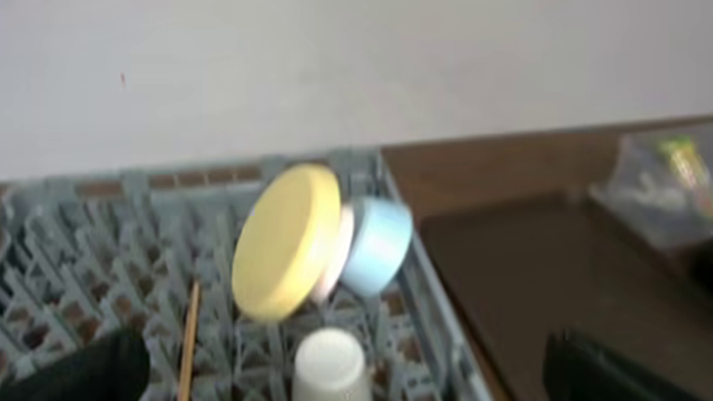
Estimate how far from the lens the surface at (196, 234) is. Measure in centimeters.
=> 57.5 centimeters.
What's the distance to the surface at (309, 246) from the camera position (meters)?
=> 0.386 meters.
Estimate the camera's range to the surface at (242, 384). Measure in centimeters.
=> 41.2 centimeters.
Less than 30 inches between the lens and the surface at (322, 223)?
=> Yes.
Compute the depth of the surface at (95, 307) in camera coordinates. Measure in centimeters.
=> 47.3 centimeters.
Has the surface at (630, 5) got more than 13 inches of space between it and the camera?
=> Yes.
